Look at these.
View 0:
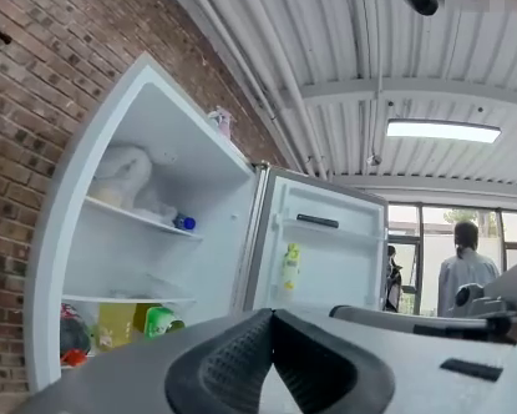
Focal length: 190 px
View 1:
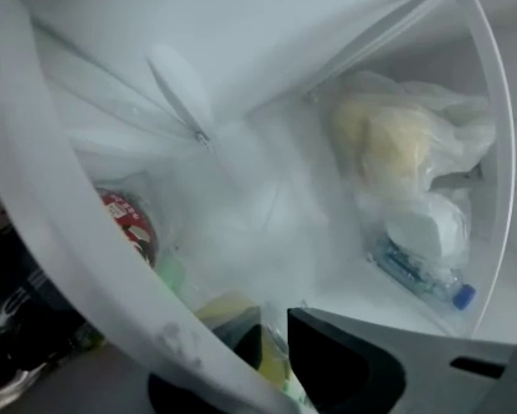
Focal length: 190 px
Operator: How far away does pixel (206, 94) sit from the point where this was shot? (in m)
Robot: 0.14 metres
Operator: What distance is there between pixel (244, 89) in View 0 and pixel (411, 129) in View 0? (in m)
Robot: 1.60 metres
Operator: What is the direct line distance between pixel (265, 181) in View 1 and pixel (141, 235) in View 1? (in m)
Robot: 0.23 metres
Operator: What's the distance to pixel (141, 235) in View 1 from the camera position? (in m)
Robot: 0.13 metres
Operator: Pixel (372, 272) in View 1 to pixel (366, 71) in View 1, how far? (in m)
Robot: 0.40 metres
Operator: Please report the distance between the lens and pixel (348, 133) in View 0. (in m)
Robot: 2.27 metres
